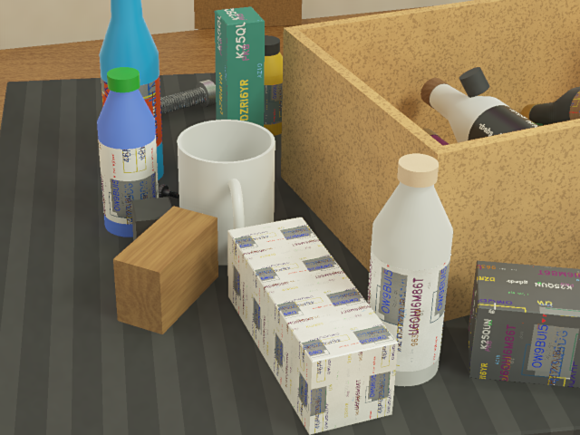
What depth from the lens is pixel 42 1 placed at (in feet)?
12.605

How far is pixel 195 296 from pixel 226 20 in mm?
270

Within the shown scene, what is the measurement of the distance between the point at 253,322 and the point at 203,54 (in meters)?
3.017

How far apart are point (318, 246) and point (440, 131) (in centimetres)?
36.0

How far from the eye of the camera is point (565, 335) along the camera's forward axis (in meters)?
0.879

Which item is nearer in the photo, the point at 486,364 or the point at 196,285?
the point at 486,364

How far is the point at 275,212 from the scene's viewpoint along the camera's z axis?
1.138 metres

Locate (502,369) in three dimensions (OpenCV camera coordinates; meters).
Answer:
(0.173, 0.123, 0.903)

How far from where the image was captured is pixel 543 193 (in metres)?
0.955

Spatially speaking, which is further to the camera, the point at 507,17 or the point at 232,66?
the point at 507,17

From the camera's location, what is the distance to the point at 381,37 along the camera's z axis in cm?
116.0

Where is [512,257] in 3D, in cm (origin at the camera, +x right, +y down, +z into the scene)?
(19.6, 3.5, 97.7)

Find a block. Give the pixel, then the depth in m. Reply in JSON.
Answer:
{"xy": [166, 269], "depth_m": 0.932}

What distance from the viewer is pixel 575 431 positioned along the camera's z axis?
0.863m

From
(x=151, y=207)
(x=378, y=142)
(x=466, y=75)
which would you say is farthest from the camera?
(x=466, y=75)

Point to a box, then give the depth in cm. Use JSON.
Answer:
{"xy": [311, 325], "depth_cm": 85.0}

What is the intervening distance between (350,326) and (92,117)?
1.923ft

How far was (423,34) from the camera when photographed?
118.0cm

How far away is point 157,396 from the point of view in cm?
88.4
